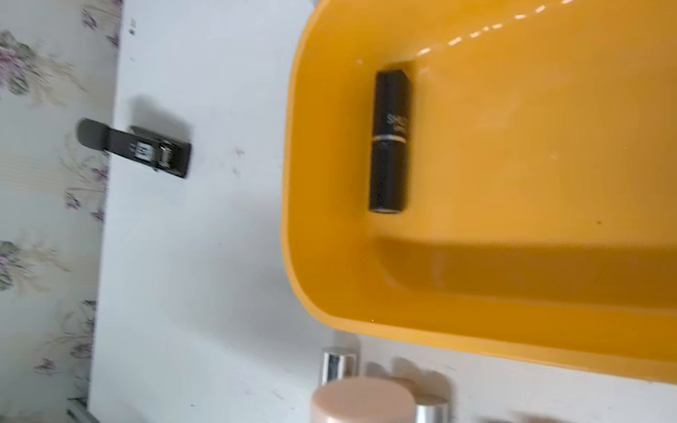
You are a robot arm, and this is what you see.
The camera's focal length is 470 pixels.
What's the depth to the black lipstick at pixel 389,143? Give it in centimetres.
27.2
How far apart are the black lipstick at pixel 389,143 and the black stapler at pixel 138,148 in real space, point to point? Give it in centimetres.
29.5
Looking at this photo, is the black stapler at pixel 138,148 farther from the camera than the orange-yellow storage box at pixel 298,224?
yes
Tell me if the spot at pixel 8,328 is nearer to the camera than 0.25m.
no
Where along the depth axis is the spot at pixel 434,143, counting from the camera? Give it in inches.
10.7
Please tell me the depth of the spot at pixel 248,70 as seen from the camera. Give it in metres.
0.421
